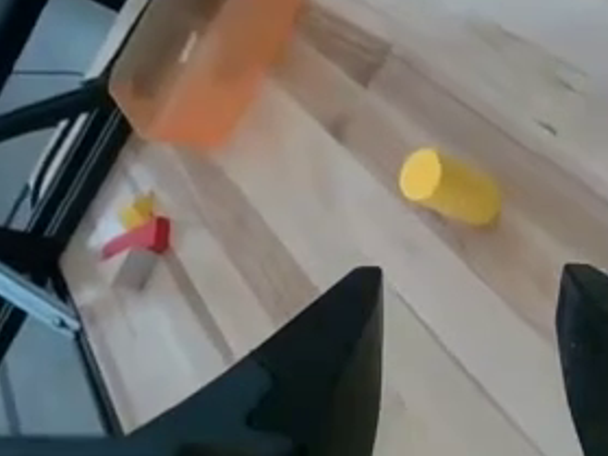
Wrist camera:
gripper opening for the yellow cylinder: 3.3 centimeters
